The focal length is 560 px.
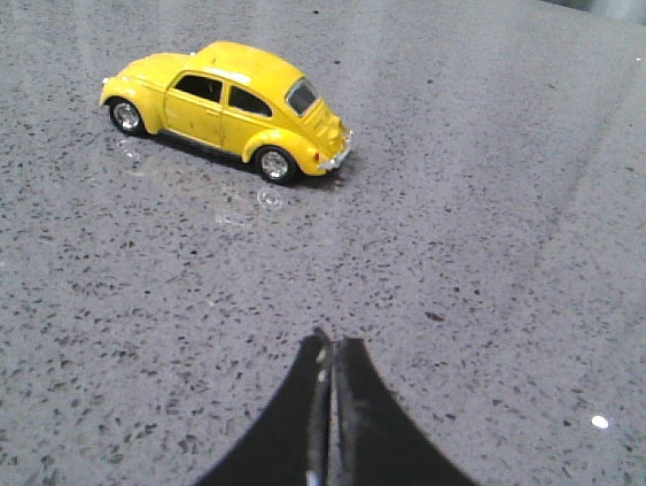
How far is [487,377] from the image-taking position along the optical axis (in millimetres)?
175

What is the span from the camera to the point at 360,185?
0.25m

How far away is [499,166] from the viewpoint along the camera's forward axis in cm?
28.1

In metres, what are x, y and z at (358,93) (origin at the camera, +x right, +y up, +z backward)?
(0.021, 0.086, -0.321)

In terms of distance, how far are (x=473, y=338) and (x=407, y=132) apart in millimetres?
139

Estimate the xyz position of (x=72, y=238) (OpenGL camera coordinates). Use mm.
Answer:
(-85, 2, -194)

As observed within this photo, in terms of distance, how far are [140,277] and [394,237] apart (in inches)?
3.78

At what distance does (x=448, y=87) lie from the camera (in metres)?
0.35

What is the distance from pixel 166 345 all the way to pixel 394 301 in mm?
76

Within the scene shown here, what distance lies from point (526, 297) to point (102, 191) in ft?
0.54

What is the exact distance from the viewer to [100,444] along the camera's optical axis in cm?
14.1

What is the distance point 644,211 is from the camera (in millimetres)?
268

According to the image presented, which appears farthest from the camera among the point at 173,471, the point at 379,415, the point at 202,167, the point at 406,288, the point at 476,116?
the point at 476,116

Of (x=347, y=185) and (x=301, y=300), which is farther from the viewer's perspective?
(x=347, y=185)

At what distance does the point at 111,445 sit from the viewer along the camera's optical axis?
141 millimetres

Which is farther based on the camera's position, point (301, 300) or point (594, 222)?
point (594, 222)

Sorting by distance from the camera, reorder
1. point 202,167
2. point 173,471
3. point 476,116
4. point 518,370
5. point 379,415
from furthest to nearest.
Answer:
point 476,116, point 202,167, point 518,370, point 173,471, point 379,415

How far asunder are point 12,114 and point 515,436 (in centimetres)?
23.5

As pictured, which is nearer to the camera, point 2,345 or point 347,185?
point 2,345

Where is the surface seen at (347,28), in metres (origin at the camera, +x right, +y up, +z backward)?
(0.018, 0.156, -0.405)

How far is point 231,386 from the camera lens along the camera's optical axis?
0.521 feet

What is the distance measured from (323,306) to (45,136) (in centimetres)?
14.2

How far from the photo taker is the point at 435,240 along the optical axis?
0.738 feet
